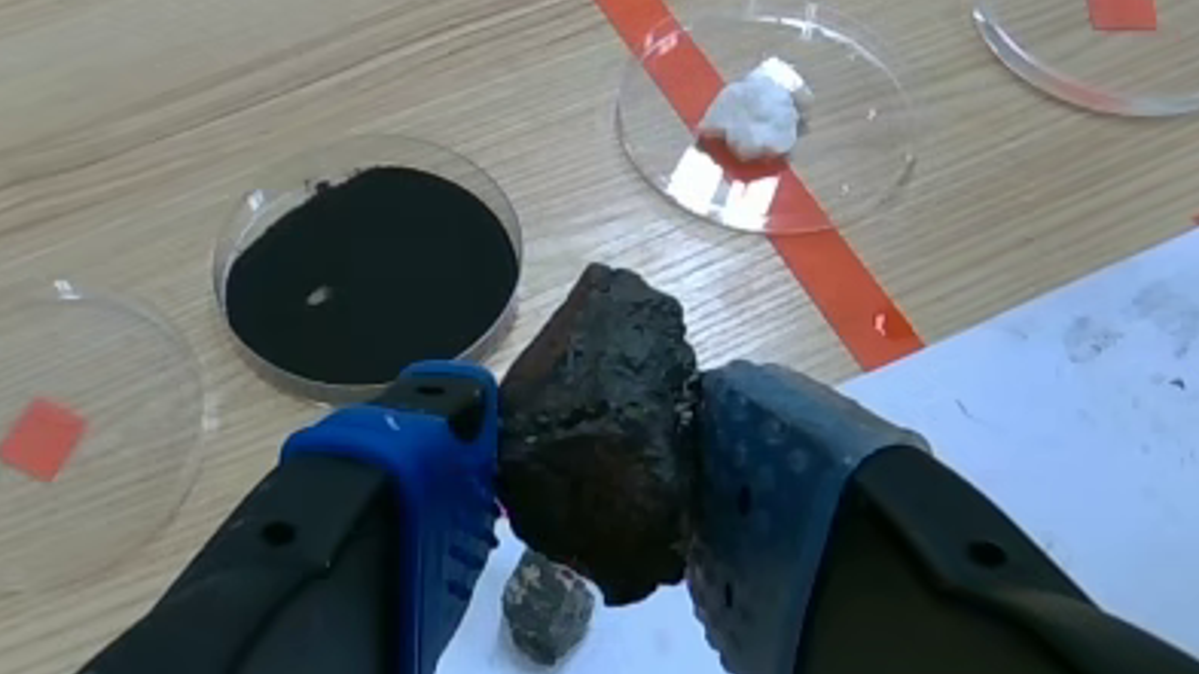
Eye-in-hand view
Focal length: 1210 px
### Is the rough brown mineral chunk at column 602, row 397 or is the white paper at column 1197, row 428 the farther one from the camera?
the white paper

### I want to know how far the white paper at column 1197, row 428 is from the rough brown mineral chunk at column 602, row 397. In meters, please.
0.247 m

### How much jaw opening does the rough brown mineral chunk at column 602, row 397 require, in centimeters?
2.3 cm

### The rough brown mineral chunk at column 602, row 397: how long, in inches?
1.6 in

